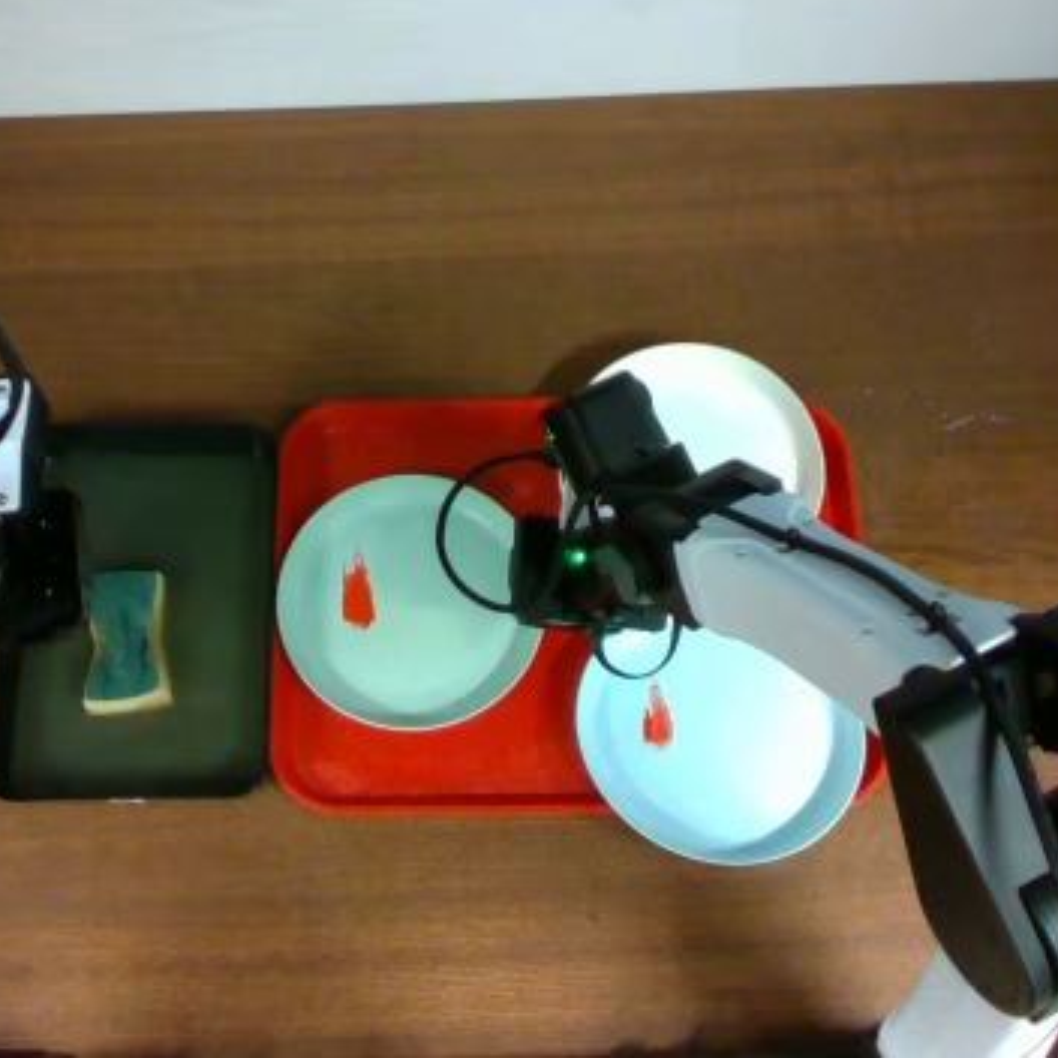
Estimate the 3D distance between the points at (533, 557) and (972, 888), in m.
0.397
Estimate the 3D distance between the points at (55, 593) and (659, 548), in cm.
28.6
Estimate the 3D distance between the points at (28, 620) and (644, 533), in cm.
29.7
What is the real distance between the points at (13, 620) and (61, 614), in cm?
2.2
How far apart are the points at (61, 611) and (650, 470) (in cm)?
31.7
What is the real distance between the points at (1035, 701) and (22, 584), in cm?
41.9
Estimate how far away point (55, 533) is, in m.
0.613
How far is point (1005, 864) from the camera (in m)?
0.466
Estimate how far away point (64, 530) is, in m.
0.613
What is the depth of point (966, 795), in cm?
46.7
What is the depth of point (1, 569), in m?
0.585
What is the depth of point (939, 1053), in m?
0.627
